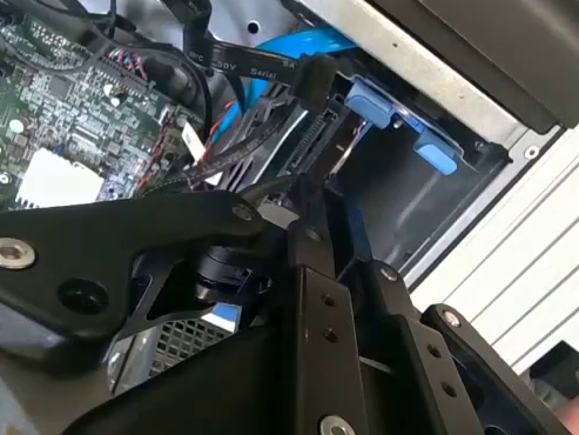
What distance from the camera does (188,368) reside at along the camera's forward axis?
0.074 m

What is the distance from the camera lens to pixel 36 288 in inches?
2.66

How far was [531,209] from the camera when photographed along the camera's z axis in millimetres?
359

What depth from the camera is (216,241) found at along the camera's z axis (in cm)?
10.2

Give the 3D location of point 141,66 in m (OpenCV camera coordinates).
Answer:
(-0.087, -0.089, 0.278)

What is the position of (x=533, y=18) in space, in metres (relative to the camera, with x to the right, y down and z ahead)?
(0.072, -0.059, 0.135)

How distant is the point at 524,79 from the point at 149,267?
12.3 centimetres

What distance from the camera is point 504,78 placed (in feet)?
0.465

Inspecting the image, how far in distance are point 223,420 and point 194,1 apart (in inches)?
5.16

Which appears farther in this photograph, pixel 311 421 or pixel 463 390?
pixel 463 390

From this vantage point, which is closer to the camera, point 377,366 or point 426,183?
point 377,366

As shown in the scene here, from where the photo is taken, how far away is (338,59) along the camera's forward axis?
6.11 inches

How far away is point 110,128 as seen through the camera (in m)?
0.301

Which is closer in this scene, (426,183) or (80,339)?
(80,339)

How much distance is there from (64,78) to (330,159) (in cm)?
19.7

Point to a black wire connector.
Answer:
(316, 78)

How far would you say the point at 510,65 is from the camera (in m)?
0.140

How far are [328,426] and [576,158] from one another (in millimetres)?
349
